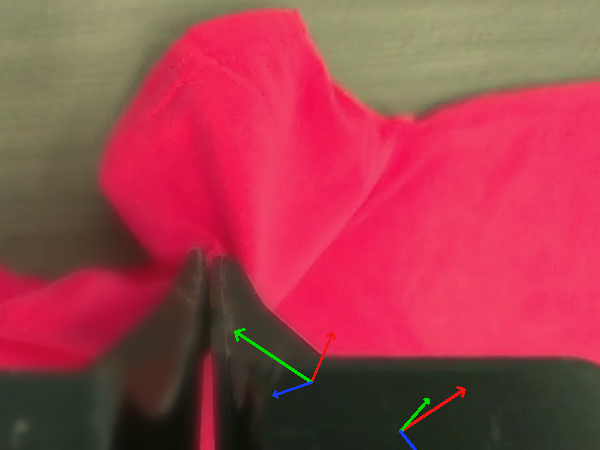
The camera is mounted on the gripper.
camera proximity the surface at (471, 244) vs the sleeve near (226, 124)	sleeve near (226, 124)
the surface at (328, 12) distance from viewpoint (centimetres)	24.6
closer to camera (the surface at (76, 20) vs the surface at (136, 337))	surface at (136, 337)
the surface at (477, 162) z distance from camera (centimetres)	27.0
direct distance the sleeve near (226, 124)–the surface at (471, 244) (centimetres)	12.3
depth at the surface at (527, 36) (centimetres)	27.9
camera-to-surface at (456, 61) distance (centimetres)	26.7
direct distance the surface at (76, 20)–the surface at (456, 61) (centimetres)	15.4
